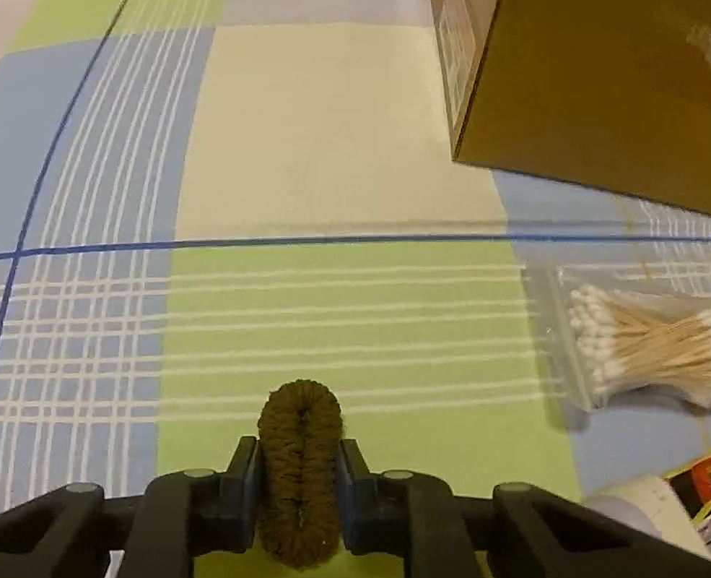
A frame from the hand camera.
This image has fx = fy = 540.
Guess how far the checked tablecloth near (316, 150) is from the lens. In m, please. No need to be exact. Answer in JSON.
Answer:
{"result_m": 0.24}
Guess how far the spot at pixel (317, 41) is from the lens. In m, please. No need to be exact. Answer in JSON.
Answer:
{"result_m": 0.30}
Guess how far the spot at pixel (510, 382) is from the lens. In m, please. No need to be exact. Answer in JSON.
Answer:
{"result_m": 0.19}
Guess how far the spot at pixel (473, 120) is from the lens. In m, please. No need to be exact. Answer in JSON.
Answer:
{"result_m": 0.22}
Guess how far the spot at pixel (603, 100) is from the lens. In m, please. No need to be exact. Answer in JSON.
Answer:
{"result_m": 0.20}
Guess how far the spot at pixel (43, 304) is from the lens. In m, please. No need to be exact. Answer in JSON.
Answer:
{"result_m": 0.19}
